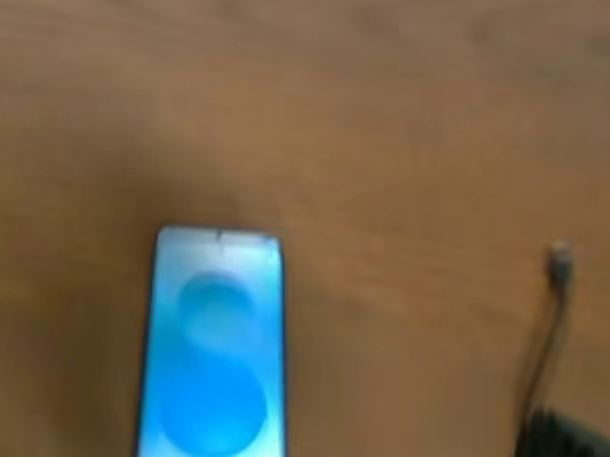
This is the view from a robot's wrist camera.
Is it more than 0.3 m from the camera to the point at (x=383, y=78)? Reply YES or NO.
Answer:
YES
Is it more than 0.9 m from the camera to the point at (x=448, y=348)? Reply YES or NO.
Answer:
NO
Is it more than 0.56 m from the camera to the point at (x=175, y=321)? Reply YES or NO.
Answer:
NO
Is it more than 0.19 m from the camera to the point at (x=125, y=265)? Reply YES or NO.
Answer:
YES
Is it more than 0.24 m from the camera to the point at (x=125, y=401)? Reply YES or NO.
Answer:
YES
Is it more than 0.17 m from the camera to the point at (x=218, y=187)? Reply YES or NO.
Answer:
YES
How much distance separates the camera from the point at (x=100, y=267), in m?
Answer:
0.367
I'm wondering how far the point at (x=175, y=321) is from the point at (x=448, y=348). Report lengths in m.
Answer:
0.159
